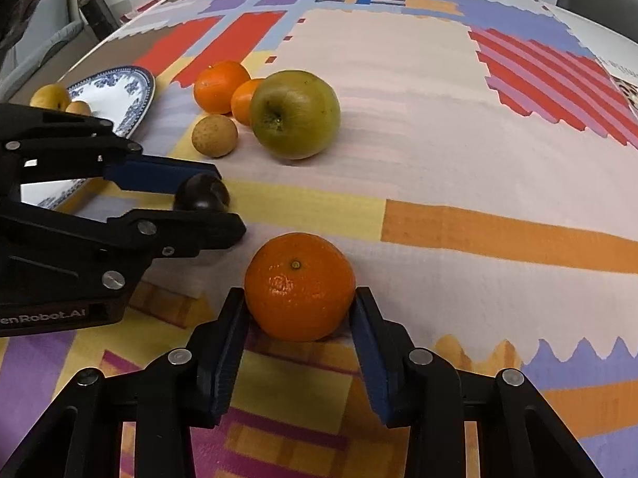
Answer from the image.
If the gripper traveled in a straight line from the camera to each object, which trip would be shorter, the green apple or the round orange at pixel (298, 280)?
the round orange
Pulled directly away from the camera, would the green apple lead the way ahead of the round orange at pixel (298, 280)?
yes
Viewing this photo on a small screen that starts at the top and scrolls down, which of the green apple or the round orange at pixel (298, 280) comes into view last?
the round orange
